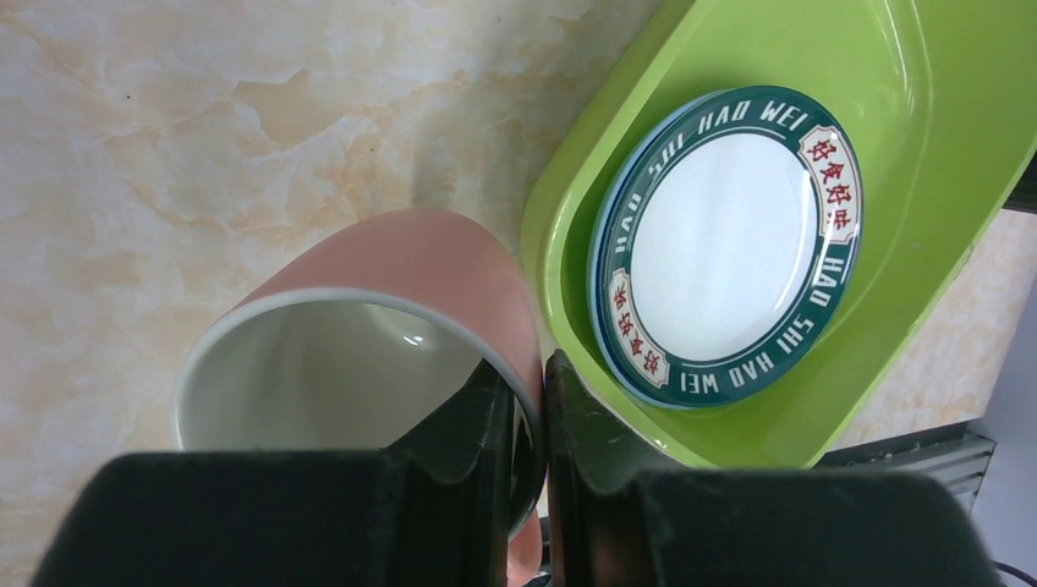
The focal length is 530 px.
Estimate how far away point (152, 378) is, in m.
0.231
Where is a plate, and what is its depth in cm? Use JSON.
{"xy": [725, 241], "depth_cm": 33.8}
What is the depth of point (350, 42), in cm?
23.0
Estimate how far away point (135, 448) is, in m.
0.236
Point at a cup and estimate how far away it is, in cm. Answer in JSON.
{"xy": [347, 347], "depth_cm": 18.4}
